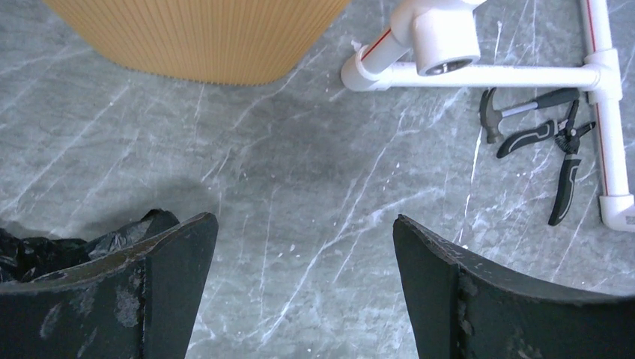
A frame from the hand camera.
<question>Does the pliers at pixel (x=554, y=129) fall inside the left half of the frame?
(a) no
(b) yes</question>
<answer>a</answer>
<question>If you were moving the trash bin at pixel (x=221, y=41) instead, would you move it right or left, as the camera sees it, to put it dead centre?
(a) right
(b) left</question>
<answer>a</answer>
